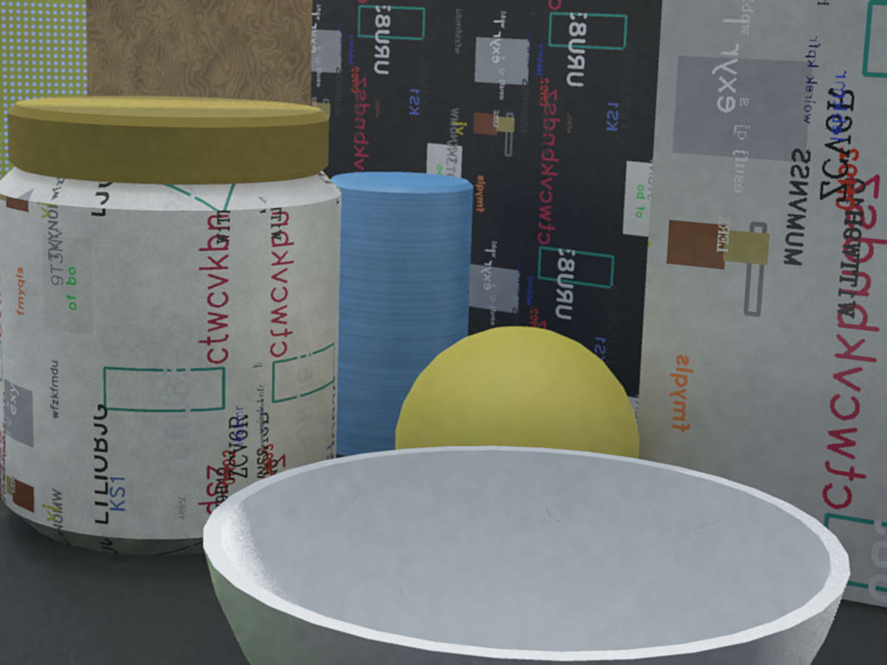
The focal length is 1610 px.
(1) For this image, determine the depth of the jar at pixel 162,311.
Solution: ~357 millimeters
(2) What's the depth of the cylinder at pixel 396,294 in this frame?
Solution: ~441 millimeters
(3) I want to know how far the surface at 680,44 is from the camera.
Solution: ~354 millimeters
(4) Let me know the depth of the surface at 634,404.
Solution: ~479 millimeters
(5) Which is the more faraway one, the surface at 629,387 or the surface at 644,489?
Solution: The surface at 629,387
